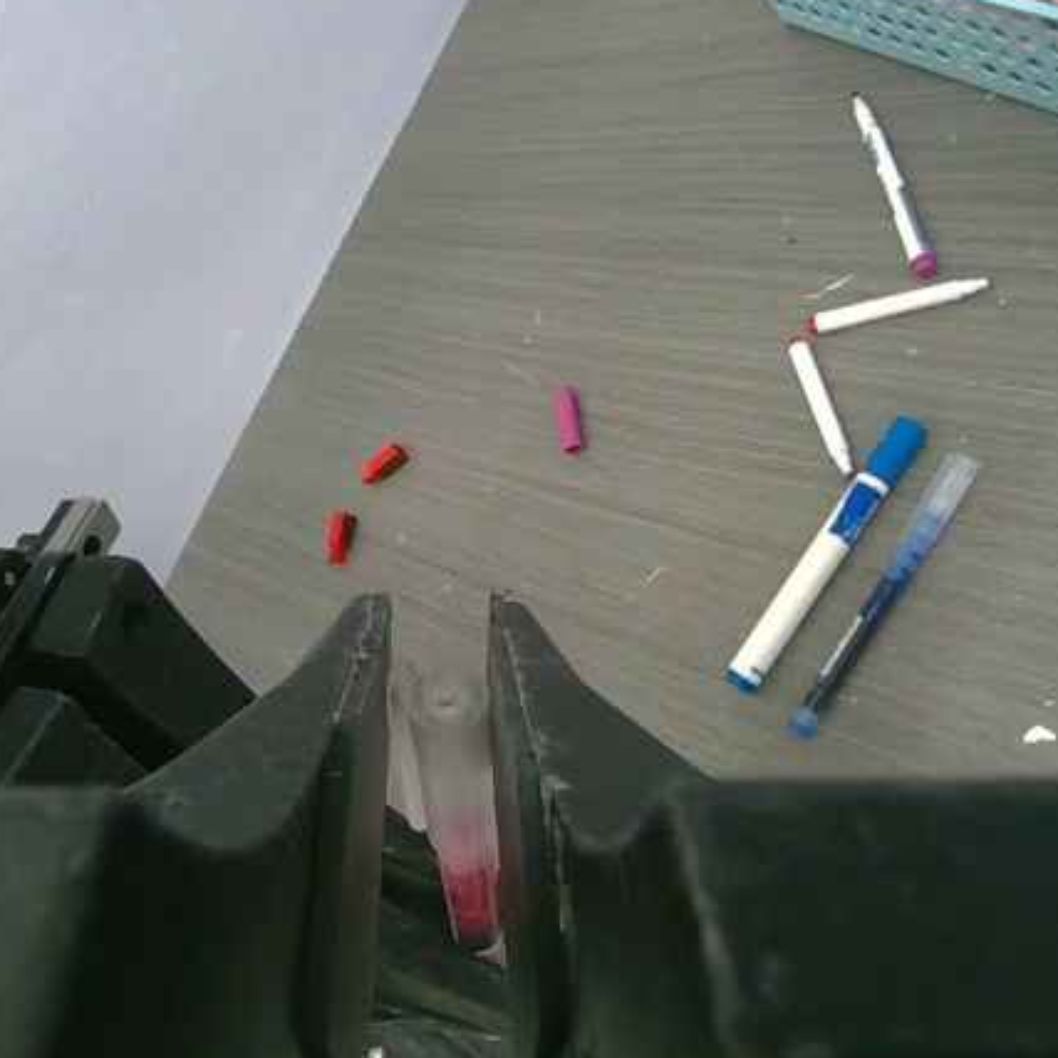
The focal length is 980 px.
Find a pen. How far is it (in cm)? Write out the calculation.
Location: (960, 469)
Edges: (803, 734), (966, 456)
Size in the image = sqrt((966 - 803)^2 + (734 - 456)^2) = 322 px
Physical size ≈ 13.9 cm
Distance from the camera = focal length * physical size / size in the image = 980 * 13.9 / 322 = 42.3 cm
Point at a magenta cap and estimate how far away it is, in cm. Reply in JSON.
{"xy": [568, 407], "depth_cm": 56.5}
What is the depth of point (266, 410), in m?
0.769
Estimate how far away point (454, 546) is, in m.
0.591
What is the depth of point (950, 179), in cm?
48.0
